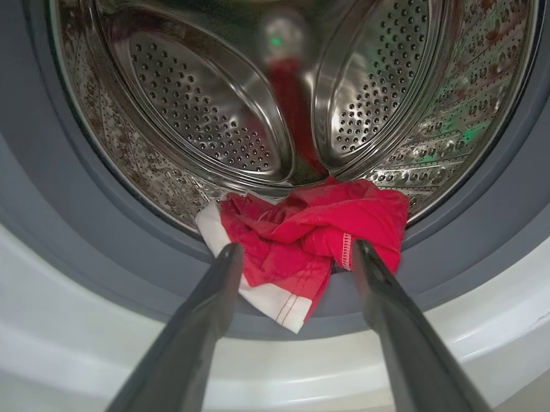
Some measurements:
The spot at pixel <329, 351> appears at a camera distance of 244 mm.
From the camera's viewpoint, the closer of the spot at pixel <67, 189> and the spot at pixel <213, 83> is the spot at pixel <67, 189>.
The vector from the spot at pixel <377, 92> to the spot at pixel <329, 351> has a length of 362 mm.
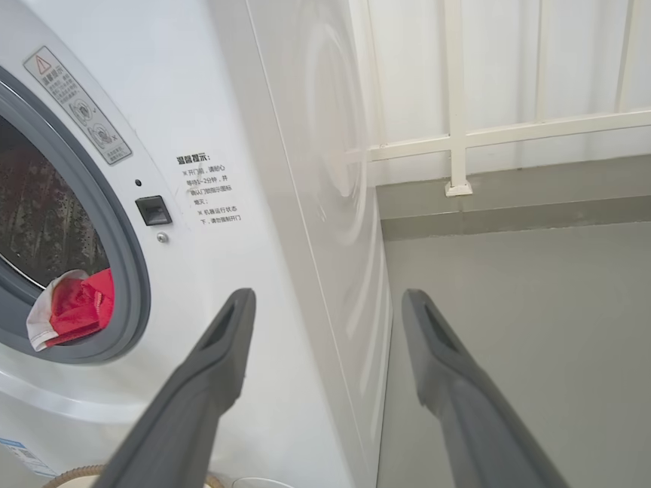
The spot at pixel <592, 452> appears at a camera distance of 471 mm.
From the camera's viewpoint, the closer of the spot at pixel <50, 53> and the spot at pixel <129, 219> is the spot at pixel <50, 53>.
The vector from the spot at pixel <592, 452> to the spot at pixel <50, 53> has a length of 691 mm.
